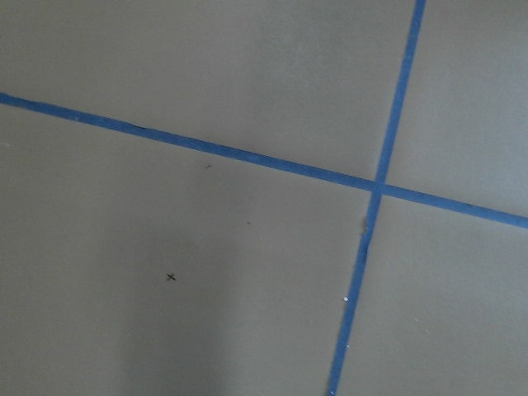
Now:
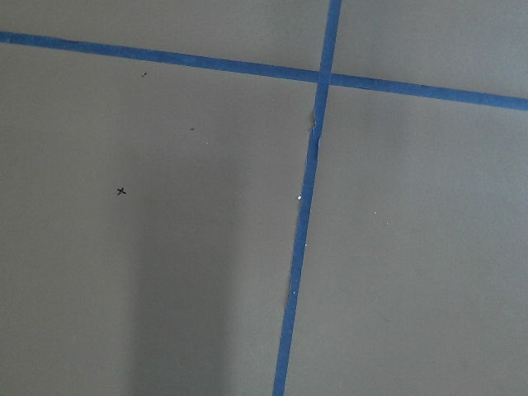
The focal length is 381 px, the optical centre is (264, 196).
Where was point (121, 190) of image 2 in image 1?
[171, 276]
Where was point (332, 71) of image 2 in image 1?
[387, 182]
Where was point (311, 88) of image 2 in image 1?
[365, 196]
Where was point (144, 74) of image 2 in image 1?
[208, 165]
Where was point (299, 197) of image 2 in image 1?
[346, 298]
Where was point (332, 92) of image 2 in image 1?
[385, 202]
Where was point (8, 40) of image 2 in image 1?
[76, 117]
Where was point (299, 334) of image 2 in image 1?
out of view
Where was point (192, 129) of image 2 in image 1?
[249, 222]
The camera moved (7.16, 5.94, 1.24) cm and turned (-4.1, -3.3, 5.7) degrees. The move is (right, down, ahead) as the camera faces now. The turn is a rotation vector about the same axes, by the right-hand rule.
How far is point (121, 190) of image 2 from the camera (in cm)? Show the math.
In image 1: (171, 276)
Lens distortion: small
With the camera's turn undone = (171, 276) rotated by (4.1, 3.3, -5.7) degrees = (202, 255)
Parallax in x = 202 - 121 = 81 px
Pixels from centre = 202 - 264 = -62 px
Depth = (focal length * move right - pixels from centre * move ahead) / parallax = (381 * 7.16 - (-62) * 1.24) / 81 = (2727.96 - (-76.88)) / 81 = 2804.84 / 81 = 34.6 cm
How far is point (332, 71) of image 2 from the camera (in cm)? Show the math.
In image 1: (387, 182)
Lens distortion: small
With the camera's turn undone = (387, 182) rotated by (4.1, 3.3, -5.7) degrees = (409, 140)
Parallax in x = 409 - 332 = 77 px
Pixels from centre = 409 - 264 = 145 px
Depth = (focal length * move right - pixels from centre * move ahead) / parallax = (381 * 7.16 - 145 * 1.24) / 77 = (2727.96 - 179.8) / 77 = 2548.16 / 77 = 33.1 cm
